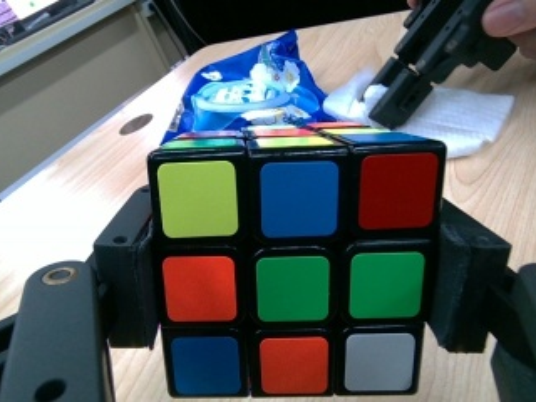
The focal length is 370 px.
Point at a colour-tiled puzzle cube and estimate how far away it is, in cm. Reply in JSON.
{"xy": [297, 206], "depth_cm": 7.4}
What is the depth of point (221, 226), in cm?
7.6
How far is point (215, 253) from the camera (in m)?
0.077
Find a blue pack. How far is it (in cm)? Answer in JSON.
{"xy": [255, 89], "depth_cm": 30.8}
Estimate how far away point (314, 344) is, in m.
0.081
